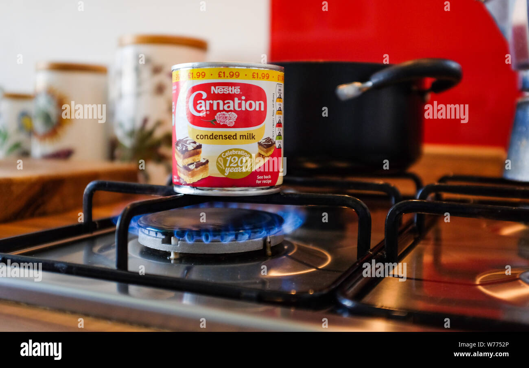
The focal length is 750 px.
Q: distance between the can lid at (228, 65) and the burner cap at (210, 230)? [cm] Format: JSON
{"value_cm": 11.1}

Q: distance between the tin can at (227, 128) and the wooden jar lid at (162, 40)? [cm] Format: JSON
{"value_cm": 43.3}

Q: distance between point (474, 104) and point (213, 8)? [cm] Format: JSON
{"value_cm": 36.5}

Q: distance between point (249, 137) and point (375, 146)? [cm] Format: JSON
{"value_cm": 18.1}

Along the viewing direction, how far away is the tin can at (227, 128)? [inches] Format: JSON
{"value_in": 19.7}

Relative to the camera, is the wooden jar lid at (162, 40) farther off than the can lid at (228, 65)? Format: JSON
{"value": true}

